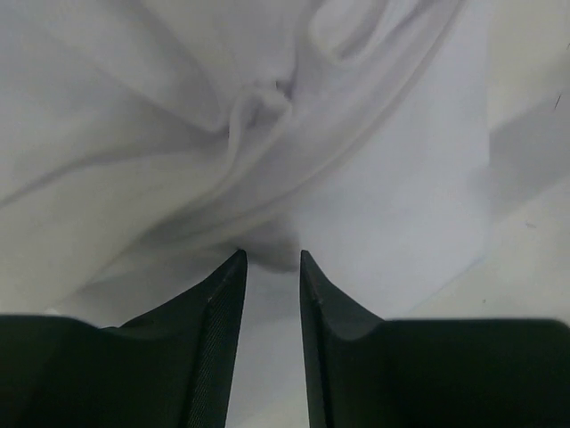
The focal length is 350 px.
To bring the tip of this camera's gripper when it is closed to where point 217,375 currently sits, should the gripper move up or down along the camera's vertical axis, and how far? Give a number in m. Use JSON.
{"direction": "down", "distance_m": 0.025}

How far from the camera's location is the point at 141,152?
12.7 cm

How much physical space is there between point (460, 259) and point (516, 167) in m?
0.076

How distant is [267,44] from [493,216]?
0.671 ft

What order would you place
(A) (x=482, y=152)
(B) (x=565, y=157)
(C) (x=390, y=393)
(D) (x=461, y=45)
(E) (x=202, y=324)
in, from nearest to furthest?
(C) (x=390, y=393), (E) (x=202, y=324), (D) (x=461, y=45), (A) (x=482, y=152), (B) (x=565, y=157)

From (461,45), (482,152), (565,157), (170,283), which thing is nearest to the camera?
(170,283)

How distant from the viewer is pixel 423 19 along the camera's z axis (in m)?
0.160

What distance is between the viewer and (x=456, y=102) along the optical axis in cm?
19.0

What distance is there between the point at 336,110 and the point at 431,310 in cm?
17.5

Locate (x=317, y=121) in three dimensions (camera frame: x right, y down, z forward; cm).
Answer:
(1.4, -4.2, 15.4)

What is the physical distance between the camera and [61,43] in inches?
4.17

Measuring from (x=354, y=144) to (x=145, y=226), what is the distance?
9.8 cm

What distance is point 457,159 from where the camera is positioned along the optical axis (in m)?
0.204

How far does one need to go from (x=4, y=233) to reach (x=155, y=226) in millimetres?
48

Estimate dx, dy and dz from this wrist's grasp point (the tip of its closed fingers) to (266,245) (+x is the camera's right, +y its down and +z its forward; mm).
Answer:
(-2, -3, 14)

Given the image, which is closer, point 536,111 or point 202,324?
point 202,324

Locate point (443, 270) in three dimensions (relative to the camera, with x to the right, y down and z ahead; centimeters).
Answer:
(10.5, 3.5, 22.9)

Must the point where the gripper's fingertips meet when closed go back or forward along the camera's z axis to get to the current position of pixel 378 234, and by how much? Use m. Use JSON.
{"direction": "forward", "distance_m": 0.045}

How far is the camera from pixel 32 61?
0.105 m

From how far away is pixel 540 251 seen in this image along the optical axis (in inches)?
11.88

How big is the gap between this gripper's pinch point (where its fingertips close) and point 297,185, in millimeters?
34

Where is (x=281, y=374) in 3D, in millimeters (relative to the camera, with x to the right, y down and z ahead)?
(-2, 90, 200)

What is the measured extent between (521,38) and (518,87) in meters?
0.028

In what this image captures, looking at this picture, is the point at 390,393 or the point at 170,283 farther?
the point at 170,283

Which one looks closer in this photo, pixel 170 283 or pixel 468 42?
pixel 170 283

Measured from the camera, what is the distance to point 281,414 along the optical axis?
215 millimetres

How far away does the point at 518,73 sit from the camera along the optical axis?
0.206 meters
